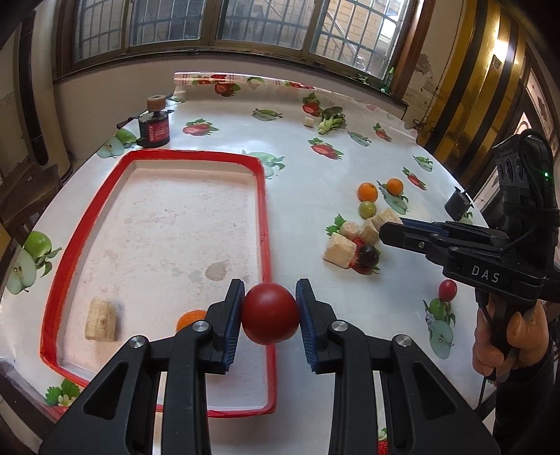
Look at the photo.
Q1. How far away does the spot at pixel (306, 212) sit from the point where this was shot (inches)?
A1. Approximately 11.3 in

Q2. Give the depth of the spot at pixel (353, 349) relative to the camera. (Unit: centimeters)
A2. Approximately 6.4 cm

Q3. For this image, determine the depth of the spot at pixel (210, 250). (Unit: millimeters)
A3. Approximately 218 mm

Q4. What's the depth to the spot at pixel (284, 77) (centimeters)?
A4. Approximately 109.7 cm

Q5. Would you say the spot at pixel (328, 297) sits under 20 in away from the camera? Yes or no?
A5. Yes

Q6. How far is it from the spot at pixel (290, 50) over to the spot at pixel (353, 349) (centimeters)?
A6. Approximately 153.7 cm

